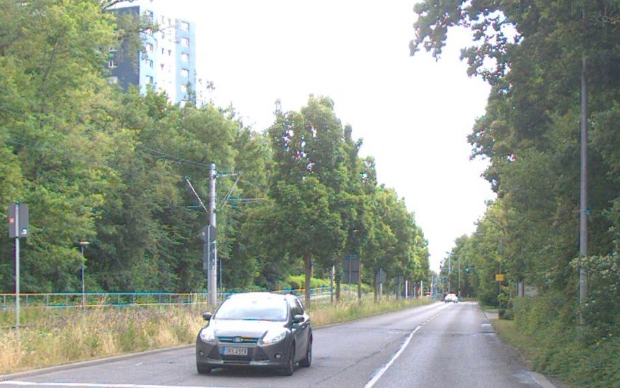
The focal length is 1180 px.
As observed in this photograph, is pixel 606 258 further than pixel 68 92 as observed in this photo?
No

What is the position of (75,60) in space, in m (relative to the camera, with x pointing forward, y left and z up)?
(60.21, 11.63, 6.28)

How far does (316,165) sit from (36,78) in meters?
15.6

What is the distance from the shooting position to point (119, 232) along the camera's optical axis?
240 feet

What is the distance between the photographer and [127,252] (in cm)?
7393

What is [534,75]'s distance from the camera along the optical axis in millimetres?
29654

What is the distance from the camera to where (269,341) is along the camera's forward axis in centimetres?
2146

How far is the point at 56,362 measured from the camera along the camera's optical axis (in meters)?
23.9

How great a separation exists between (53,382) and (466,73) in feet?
37.8

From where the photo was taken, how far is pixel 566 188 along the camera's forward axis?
81.6ft

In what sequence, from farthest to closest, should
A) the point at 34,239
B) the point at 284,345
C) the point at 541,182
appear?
the point at 34,239
the point at 541,182
the point at 284,345

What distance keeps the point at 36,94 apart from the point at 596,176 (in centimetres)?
4179

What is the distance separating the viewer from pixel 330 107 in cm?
5979

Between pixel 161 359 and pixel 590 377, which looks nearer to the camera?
pixel 590 377

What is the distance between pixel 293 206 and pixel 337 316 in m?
7.24

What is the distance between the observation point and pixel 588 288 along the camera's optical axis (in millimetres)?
22619

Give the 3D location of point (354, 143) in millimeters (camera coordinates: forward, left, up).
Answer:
(70467, -2612, 2820)

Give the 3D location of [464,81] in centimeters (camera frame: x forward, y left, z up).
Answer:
(2677, -350, 242)

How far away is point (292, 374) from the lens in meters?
21.8

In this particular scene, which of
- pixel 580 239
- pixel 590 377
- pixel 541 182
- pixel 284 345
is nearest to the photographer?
pixel 590 377

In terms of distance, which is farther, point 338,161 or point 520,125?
point 338,161

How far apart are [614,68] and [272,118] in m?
36.9

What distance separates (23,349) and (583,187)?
11711 millimetres
